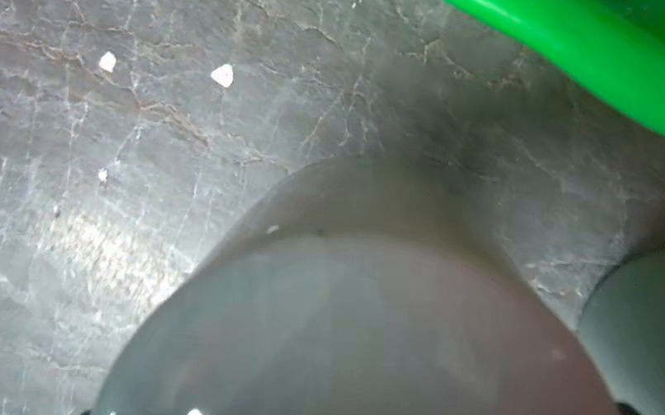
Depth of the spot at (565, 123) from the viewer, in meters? 0.213
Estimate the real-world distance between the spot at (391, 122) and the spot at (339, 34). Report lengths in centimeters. 3.9
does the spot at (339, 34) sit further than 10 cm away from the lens yes
